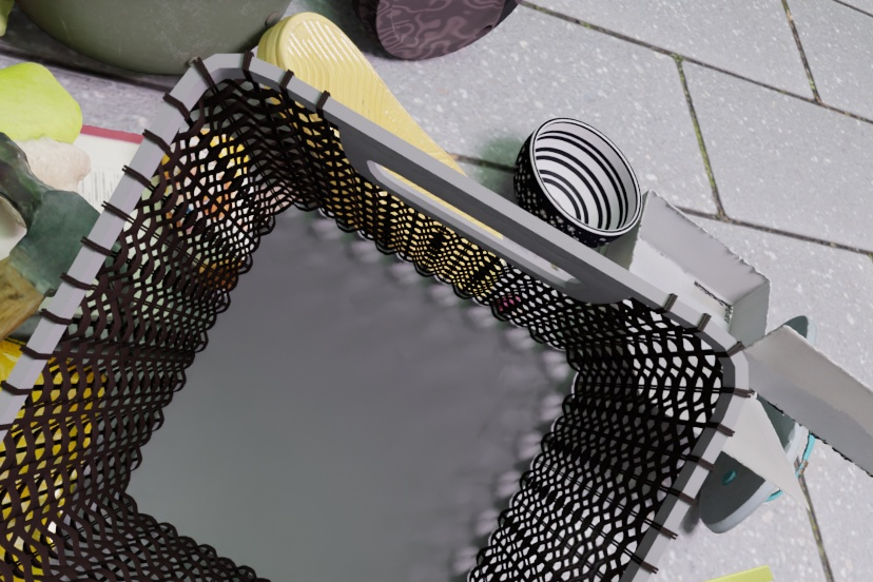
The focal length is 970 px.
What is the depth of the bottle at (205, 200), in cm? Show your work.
Edges: (208, 125), (223, 291)
Actual size ≈ 11.6 cm
Size in pixels = sqrt((223 - 208)^2 + (291 - 125)^2) = 167 px
Distance from the camera = focal length * actual size / size in pixels = 970 * 11.6 / 167 = 67.4 cm
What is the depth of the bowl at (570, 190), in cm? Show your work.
Edges: (522, 146), (641, 216)
Actual size ≈ 12.4 cm
Size in pixels = sqrt((641 - 522)^2 + (216 - 146)^2) = 138 px
Distance from the camera = focal length * actual size / size in pixels = 970 * 12.4 / 138 = 87.2 cm
